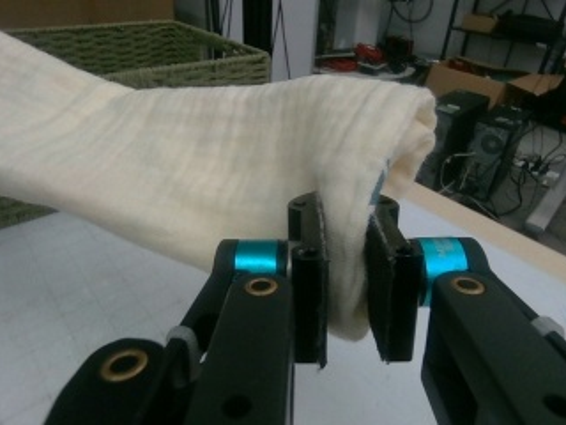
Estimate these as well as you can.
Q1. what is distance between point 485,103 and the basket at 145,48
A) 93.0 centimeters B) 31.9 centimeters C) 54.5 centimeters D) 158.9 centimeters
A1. D) 158.9 centimeters

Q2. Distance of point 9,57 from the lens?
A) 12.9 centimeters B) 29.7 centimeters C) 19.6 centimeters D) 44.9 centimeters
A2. C) 19.6 centimeters

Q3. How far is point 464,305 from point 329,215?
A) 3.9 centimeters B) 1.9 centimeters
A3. A) 3.9 centimeters

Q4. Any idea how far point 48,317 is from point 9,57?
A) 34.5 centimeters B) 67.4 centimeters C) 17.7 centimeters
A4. C) 17.7 centimeters

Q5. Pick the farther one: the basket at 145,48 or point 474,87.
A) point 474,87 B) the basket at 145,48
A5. A) point 474,87

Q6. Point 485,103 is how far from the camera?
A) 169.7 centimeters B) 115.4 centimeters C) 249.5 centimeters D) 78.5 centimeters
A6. A) 169.7 centimeters

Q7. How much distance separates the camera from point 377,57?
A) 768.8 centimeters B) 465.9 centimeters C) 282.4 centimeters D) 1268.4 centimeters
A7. C) 282.4 centimeters

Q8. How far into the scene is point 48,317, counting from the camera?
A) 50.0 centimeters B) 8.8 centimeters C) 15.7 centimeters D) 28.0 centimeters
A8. D) 28.0 centimeters

